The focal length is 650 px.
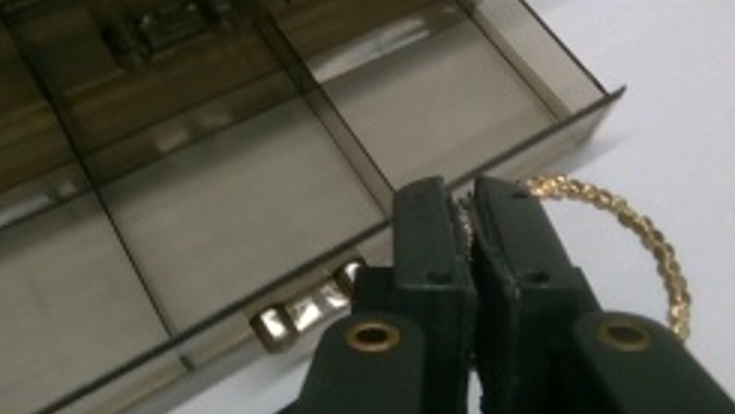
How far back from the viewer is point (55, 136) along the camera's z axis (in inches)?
8.16

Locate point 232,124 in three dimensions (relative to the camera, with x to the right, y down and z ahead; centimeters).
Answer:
(-4.4, -2.7, 21.6)

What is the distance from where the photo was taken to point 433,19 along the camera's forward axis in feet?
0.802

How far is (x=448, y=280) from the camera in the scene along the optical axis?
79 millimetres

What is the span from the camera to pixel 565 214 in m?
0.212

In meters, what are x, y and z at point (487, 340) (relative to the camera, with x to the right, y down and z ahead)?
(0.016, 0.017, 0.085)

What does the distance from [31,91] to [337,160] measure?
90mm

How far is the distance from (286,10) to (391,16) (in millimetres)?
39

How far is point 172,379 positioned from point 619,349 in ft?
0.447

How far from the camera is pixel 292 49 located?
208 millimetres

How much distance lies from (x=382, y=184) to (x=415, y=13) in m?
0.082

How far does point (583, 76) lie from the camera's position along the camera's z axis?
204 mm

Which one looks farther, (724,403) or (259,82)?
(259,82)

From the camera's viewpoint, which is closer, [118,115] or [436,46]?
[118,115]

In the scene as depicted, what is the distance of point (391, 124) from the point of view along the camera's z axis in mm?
223

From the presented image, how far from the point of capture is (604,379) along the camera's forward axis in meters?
0.064

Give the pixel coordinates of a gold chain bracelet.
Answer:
(652, 238)

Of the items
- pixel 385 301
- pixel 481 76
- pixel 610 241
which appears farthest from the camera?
pixel 481 76
